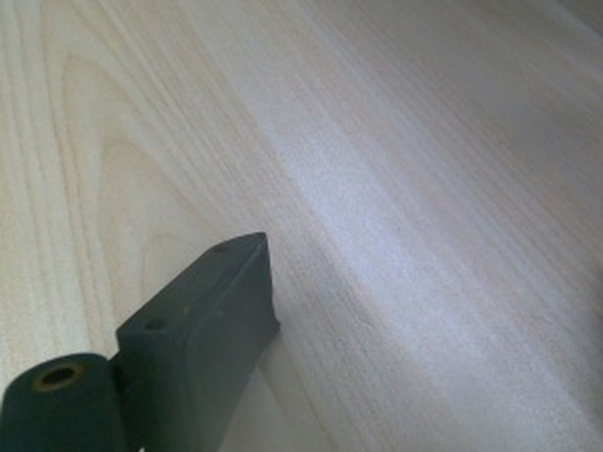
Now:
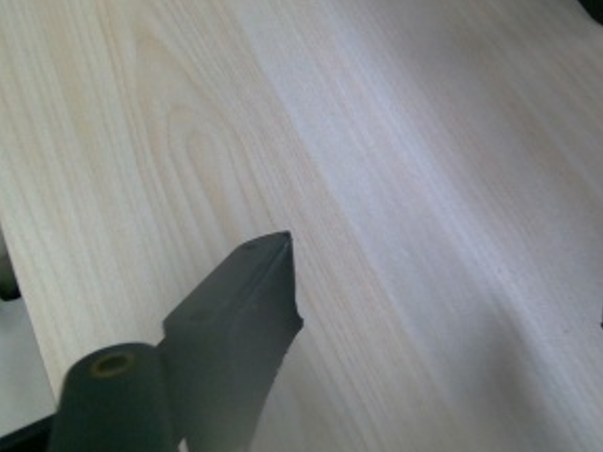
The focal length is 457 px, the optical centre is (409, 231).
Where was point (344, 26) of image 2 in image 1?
[397, 110]
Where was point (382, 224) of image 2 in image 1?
[507, 408]
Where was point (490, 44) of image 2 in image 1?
[602, 121]
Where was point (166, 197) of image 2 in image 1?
hidden
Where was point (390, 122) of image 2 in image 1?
[486, 236]
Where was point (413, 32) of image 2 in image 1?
[493, 112]
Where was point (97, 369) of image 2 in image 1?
on the gripper
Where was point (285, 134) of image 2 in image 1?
[328, 266]
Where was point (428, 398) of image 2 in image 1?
out of view
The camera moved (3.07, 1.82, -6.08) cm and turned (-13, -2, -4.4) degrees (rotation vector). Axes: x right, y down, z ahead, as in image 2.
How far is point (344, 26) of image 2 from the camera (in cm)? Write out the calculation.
In image 1: (397, 110)
Lens distortion: small
Without the rotation = (397, 110) rotated by (13, 2, 4.4) degrees = (427, -10)
Shift in x = 427 − 344 = 83 px
Pixels from centre = 427 − 409 = 18 px
Depth = (focal length × move right − pixels from centre × move ahead) ÷ shift = (457 × 3.07 − 18 × (-6.08)) ÷ 83 = (1402.99 − (-109.44)) ÷ 83 = 1512.43 ÷ 83 = 18.2 cm
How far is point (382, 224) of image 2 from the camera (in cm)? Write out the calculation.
In image 1: (507, 408)
Lens distortion: small
Without the rotation = (507, 408) rotated by (13, 2, 4.4) degrees = (508, 305)
Shift in x = 508 − 382 = 126 px
Pixels from centre = 508 − 409 = 99 px
Depth = (focal length × move right − pixels from centre × move ahead) ÷ shift = (457 × 3.07 − 99 × (-6.08)) ÷ 126 = (1402.99 − (-601.92)) ÷ 126 = 2004.91 ÷ 126 = 15.9 cm
